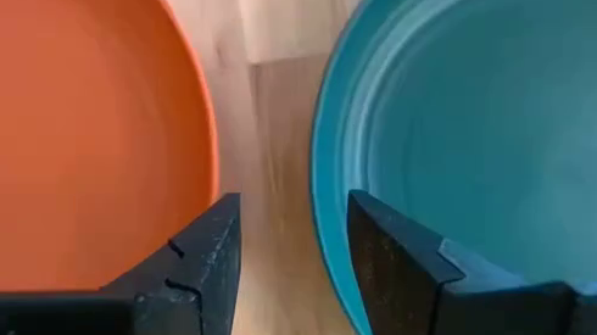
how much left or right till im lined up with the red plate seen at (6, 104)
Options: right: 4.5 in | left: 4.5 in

left: 4.5 in

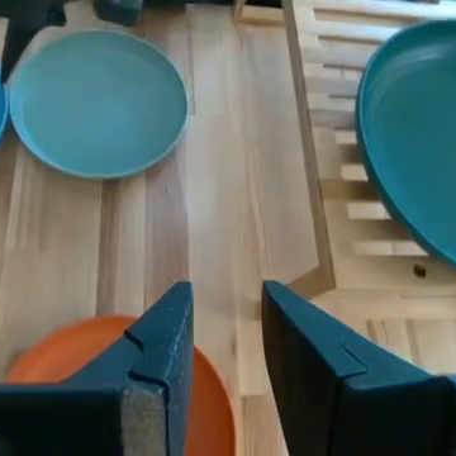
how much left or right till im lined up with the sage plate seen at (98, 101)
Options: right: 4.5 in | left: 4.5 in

left: 4.5 in

